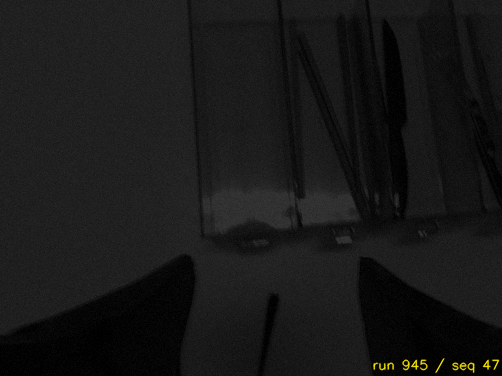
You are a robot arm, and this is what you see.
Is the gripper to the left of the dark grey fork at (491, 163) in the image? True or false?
True

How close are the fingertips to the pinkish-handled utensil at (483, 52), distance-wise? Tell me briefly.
The pinkish-handled utensil at (483, 52) is 0.365 m away.

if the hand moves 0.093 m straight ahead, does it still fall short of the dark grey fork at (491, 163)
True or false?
True

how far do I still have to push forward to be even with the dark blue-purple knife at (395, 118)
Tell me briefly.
That'd be 0.234 m.

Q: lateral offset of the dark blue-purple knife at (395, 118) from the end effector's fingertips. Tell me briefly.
I'd say 0.112 m right.

